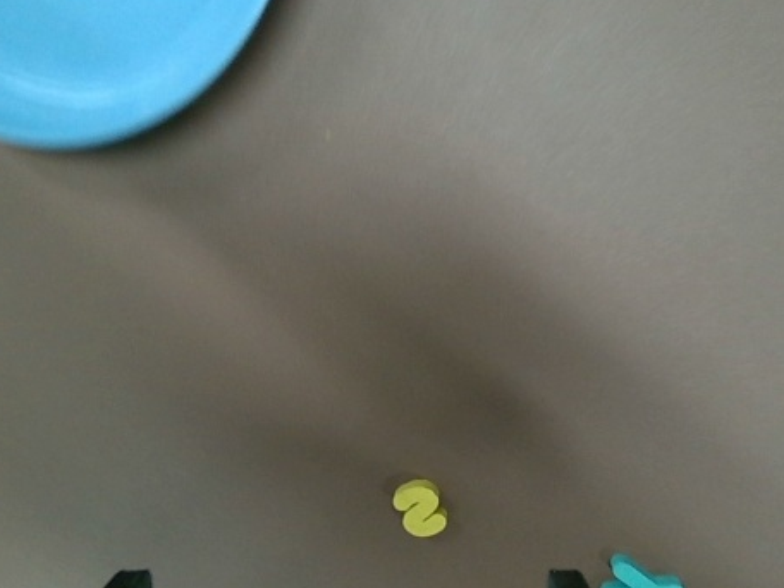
Using the gripper's own axes, the move from the fingertips to the blue plate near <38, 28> is thirteen centimetres left, seventeen centimetres up and eleven centimetres forward.
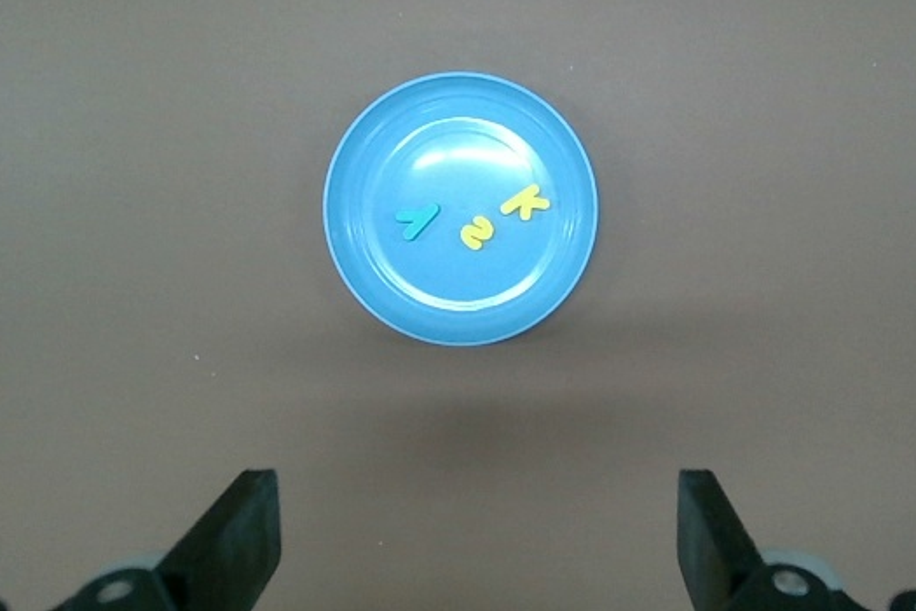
Using the gripper's own axes, the move from the fingertips to the blue plate near <461, 206> is four centimetres left, five centimetres up and thirty-four centimetres forward.
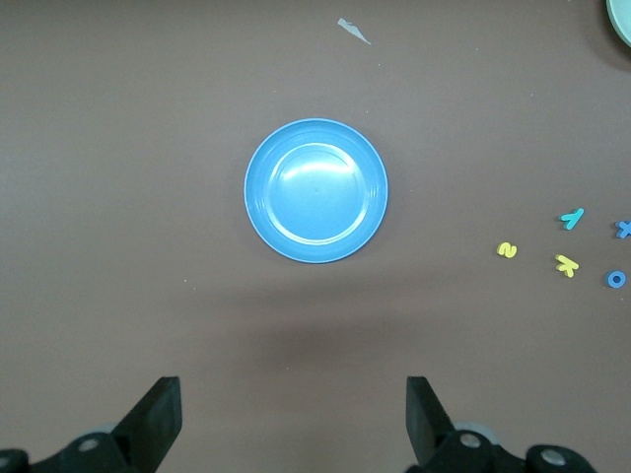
Using the gripper's own axes, the move from the fingertips to the blue plate near <316, 181> is one centimetre right, eleven centimetres up and thirty-nine centimetres forward.
